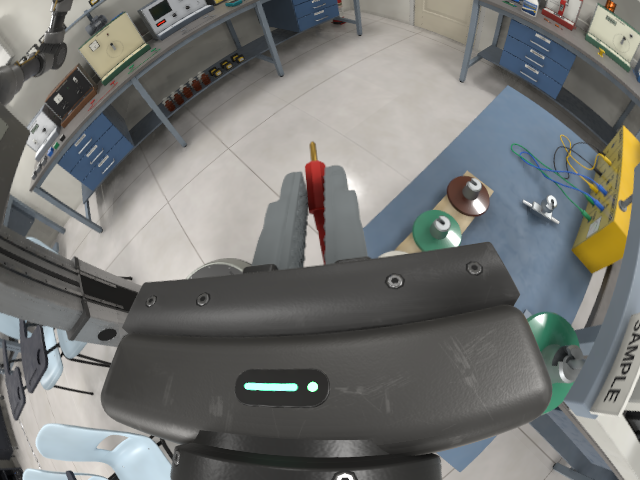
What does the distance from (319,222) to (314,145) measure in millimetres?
50

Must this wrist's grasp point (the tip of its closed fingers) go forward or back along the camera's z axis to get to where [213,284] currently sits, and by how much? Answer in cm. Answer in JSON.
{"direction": "back", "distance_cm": 7.9}

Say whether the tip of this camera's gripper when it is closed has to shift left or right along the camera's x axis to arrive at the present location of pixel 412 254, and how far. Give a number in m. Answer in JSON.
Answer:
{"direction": "right", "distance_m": 0.026}

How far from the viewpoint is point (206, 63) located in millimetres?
2157

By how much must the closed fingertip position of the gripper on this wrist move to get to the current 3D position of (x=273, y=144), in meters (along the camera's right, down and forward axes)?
(-0.322, -0.634, 1.599)

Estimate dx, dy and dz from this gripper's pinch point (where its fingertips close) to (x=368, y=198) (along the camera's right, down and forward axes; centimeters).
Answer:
(27.4, -20.1, 130.8)

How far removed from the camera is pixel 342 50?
2.162 metres

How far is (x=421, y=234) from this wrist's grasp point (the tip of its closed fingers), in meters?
0.396

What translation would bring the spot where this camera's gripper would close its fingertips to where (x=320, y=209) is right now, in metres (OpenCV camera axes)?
(0.002, 0.016, -0.006)

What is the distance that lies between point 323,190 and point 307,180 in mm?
12

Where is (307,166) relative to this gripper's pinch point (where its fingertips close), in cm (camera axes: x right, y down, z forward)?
(-0.5, -1.0, 0.0)

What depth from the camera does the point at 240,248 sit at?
1.470 m

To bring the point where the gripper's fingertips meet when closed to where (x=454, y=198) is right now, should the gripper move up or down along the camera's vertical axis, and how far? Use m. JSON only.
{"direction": "up", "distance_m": 0.056}

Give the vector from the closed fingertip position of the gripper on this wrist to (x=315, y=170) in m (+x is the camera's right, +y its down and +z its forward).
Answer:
(-0.001, -0.007, -0.003)

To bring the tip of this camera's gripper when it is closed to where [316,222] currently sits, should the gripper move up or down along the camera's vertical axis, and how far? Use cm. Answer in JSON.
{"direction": "down", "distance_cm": 2.3}

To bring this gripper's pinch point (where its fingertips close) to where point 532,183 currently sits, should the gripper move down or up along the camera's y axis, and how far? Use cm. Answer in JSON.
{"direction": "up", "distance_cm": 11.8}

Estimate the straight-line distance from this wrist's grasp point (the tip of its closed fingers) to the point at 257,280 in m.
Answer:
0.093

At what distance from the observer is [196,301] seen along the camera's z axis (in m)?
0.066

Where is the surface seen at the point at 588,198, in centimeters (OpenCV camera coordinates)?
(70.3, -10.9, 43.2)
